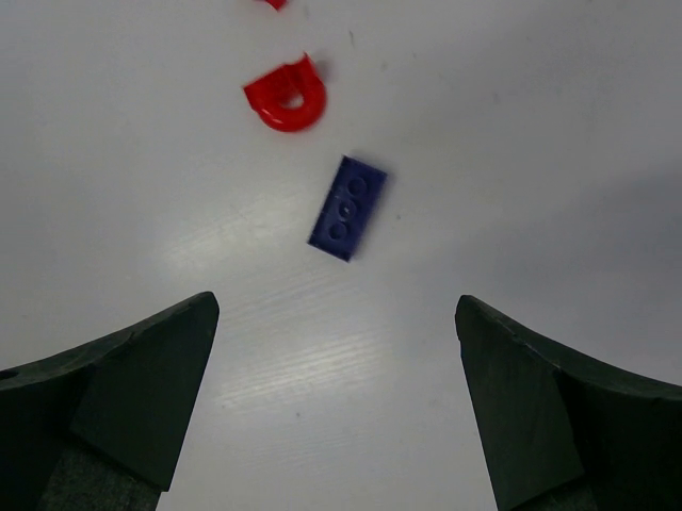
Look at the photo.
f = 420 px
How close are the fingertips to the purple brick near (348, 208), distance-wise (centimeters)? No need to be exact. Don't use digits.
Fourteen centimetres.

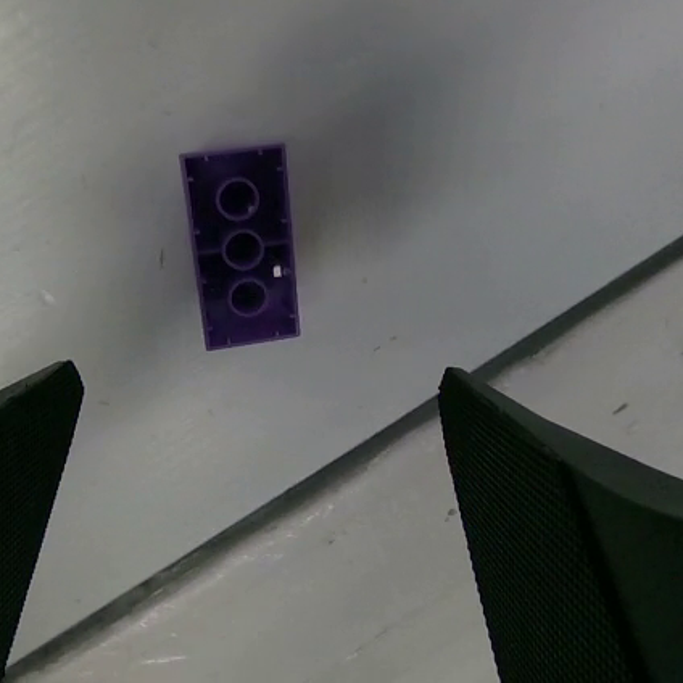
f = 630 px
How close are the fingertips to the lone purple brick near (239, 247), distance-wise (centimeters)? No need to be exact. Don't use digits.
Five centimetres.

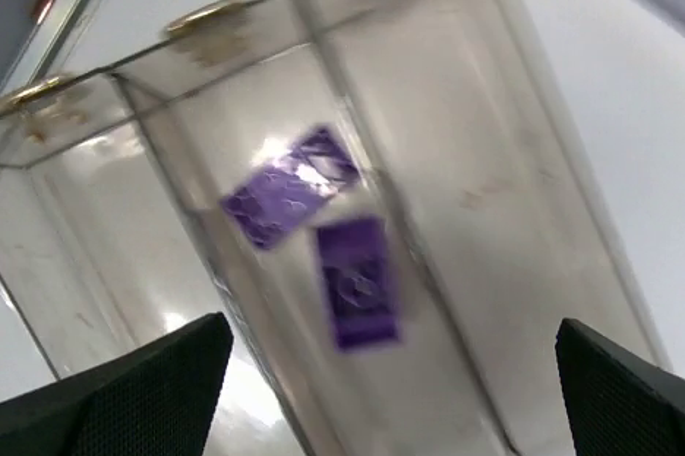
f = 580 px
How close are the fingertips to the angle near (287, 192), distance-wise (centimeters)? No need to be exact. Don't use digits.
Fourteen centimetres.

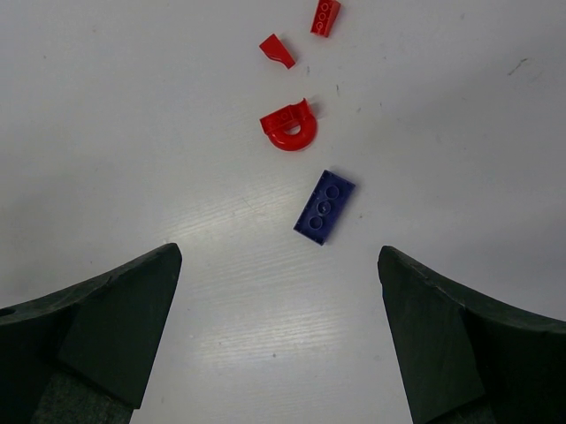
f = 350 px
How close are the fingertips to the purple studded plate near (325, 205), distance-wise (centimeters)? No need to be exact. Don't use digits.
Eighteen centimetres.

